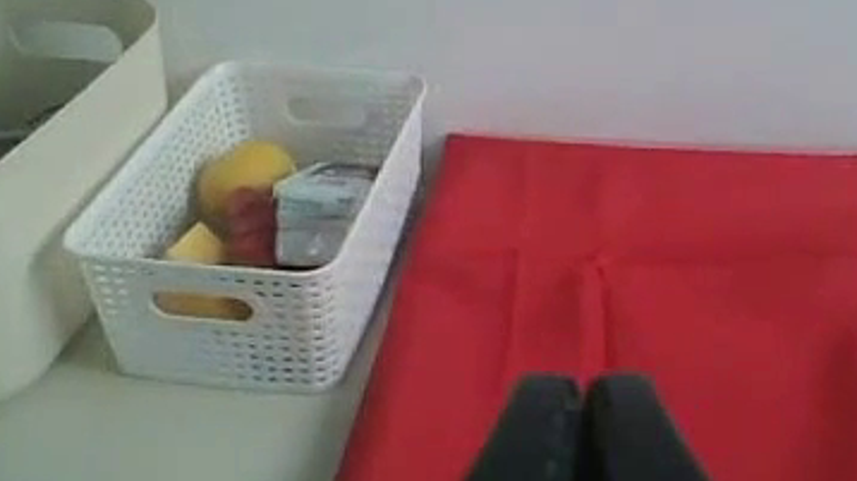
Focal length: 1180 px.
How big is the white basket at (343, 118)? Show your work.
Physical size ≈ 17.5 cm
Edges: (81, 215), (399, 236)
Size in pixels = √((399 − 81)² + (236 − 215)²) = 319 px
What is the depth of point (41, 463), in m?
0.598
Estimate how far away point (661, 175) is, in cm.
76.9
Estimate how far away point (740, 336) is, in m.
0.660
